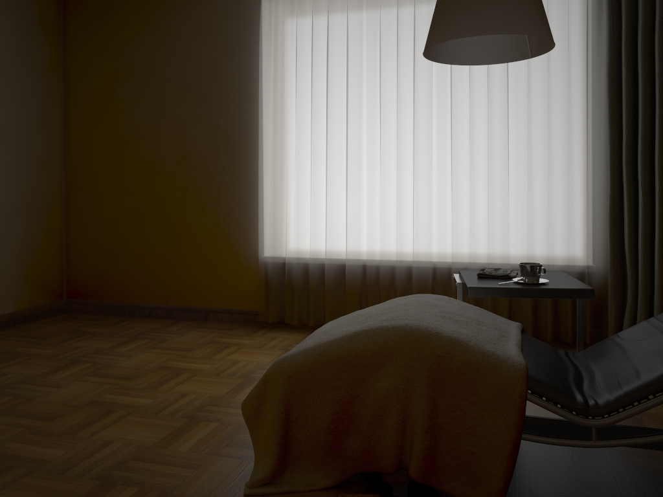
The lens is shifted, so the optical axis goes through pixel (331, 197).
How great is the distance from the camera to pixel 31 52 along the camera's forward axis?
13.6 ft

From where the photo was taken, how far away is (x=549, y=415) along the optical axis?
2328mm

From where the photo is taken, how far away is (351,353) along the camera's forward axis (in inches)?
68.9

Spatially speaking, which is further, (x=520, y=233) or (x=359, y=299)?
(x=359, y=299)

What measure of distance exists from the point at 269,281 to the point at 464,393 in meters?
2.31

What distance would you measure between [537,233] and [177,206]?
2.45 meters

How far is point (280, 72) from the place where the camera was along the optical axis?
12.5ft

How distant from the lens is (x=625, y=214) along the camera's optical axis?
9.99 ft

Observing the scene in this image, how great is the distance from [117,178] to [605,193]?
333cm

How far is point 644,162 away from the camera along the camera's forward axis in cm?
292

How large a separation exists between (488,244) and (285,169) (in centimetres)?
140

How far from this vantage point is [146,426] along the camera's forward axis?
2242 mm

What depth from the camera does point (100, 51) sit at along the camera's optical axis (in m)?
4.33

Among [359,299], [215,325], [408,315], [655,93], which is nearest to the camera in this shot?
[408,315]

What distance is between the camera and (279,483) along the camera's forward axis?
1.77 metres

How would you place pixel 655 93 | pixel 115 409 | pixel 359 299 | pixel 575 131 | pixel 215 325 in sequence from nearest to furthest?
pixel 115 409 < pixel 655 93 < pixel 575 131 < pixel 359 299 < pixel 215 325

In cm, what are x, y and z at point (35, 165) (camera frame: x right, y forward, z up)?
(-216, 418, 23)

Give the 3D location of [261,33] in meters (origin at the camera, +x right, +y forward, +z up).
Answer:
(-0.47, 3.84, 1.10)

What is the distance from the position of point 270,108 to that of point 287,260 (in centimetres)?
102

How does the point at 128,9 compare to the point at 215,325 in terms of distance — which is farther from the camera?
the point at 128,9

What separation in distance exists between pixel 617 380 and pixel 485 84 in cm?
213

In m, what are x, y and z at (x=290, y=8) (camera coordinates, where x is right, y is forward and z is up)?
(-0.27, 3.75, 1.24)

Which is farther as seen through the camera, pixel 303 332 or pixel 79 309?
pixel 79 309
